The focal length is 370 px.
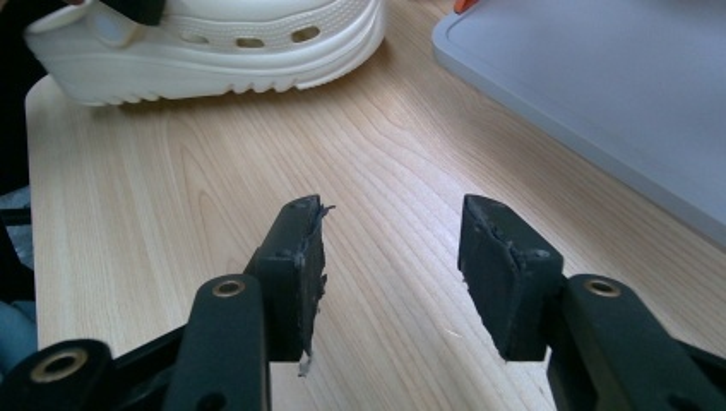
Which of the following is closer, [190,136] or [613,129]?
[613,129]

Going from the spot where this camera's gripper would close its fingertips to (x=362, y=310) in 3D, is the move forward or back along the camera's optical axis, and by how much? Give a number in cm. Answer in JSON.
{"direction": "forward", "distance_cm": 7.1}

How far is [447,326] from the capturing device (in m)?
0.170

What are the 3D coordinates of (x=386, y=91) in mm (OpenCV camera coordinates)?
(16, -76, 249)

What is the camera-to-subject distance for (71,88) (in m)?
0.266

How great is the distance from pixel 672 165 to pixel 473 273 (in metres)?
0.141

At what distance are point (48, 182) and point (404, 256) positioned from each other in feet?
0.963

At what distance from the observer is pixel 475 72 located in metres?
0.227

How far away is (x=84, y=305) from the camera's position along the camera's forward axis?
0.227m

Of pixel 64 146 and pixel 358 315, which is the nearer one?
pixel 358 315

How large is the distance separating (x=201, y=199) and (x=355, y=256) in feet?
0.382

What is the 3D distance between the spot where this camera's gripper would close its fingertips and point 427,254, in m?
0.082

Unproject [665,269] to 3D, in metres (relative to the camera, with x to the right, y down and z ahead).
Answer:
(0.130, 0.028, 0.159)

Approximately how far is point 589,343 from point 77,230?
1.018 ft

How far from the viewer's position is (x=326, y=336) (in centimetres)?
18.1

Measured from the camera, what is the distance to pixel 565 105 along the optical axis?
200 mm

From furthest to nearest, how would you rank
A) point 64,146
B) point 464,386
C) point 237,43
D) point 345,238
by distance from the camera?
point 64,146, point 237,43, point 345,238, point 464,386

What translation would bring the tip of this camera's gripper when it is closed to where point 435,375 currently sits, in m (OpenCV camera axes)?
(0.023, 0.068, 0.049)

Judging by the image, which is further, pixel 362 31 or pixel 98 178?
pixel 98 178

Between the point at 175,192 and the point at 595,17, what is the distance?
0.289 meters

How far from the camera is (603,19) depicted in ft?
0.726

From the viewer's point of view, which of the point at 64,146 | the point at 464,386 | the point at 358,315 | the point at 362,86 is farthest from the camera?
the point at 64,146

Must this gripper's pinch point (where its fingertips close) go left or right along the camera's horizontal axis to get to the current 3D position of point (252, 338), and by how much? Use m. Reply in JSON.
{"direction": "left", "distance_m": 0.026}

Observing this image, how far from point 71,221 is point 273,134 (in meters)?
0.161

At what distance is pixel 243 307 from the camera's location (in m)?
0.065

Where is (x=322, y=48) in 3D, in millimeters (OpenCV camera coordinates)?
(-24, -95, 226)

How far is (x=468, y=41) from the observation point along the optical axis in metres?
0.239
